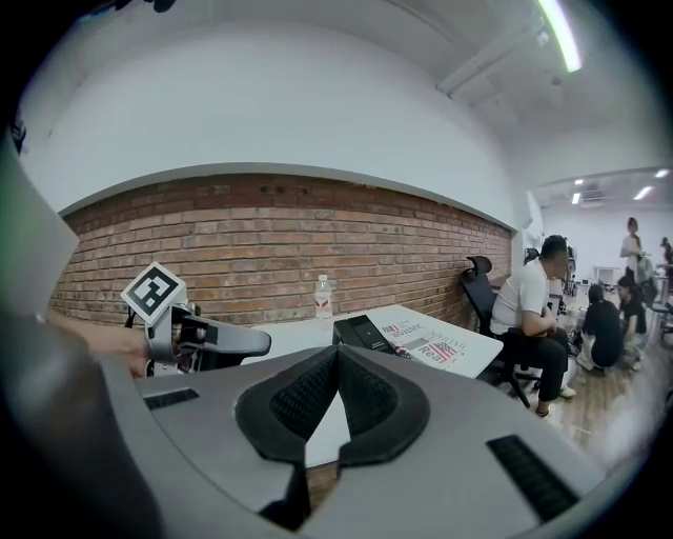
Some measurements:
[INFO] camera range to the spot at pixel (270, 147): 53.1 centimeters
[INFO] the spot at pixel (282, 225) distance from the spot at pixel (299, 157): 30.8 centimeters
[INFO] the spot at pixel (282, 225) depth value: 70.0 centimeters
[INFO] dist the spot at pixel (467, 279) to the spot at pixel (215, 165): 166.6 centimeters
[INFO] farther of the spot at pixel (285, 153) and the spot at pixel (467, 279): the spot at pixel (467, 279)
[INFO] depth of the spot at pixel (299, 157): 57.3 centimeters
